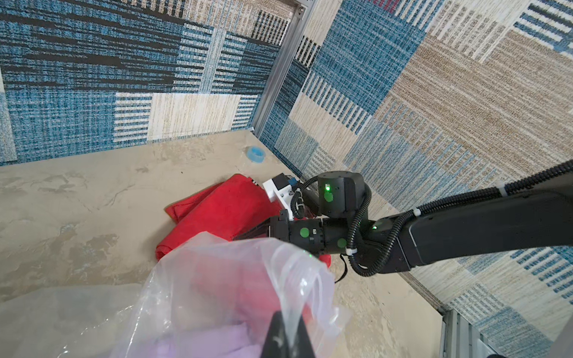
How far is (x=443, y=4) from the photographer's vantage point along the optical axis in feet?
1.67

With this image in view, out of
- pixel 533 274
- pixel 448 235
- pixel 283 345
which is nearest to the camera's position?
pixel 283 345

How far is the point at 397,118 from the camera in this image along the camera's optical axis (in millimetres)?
612

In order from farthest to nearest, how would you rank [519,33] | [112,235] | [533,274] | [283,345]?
[533,274] → [519,33] → [112,235] → [283,345]

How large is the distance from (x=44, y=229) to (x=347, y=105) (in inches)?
25.76

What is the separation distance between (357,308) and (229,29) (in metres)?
0.62

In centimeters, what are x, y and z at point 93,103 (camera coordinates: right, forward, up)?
(-34.6, 45.1, 12.7)

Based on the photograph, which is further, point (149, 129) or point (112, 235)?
point (149, 129)

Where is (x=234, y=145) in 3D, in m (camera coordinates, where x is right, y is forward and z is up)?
(-0.151, 0.729, 0.090)

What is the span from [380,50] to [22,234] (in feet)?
2.40

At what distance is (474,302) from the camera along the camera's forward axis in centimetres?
59.2

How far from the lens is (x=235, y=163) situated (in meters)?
0.67

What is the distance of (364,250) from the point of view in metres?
0.36

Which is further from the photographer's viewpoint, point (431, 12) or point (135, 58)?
point (431, 12)

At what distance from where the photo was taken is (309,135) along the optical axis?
777mm

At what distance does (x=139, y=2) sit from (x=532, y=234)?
1.966 ft

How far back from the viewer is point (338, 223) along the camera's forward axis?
1.302 ft

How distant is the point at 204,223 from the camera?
44.9cm

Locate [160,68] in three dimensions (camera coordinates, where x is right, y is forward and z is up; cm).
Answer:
(-25.2, 50.4, 20.7)

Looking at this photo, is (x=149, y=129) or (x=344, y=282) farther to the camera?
(x=149, y=129)

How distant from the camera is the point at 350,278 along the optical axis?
54.3cm

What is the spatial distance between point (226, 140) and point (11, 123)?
428 millimetres

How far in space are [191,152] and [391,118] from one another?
50.1cm
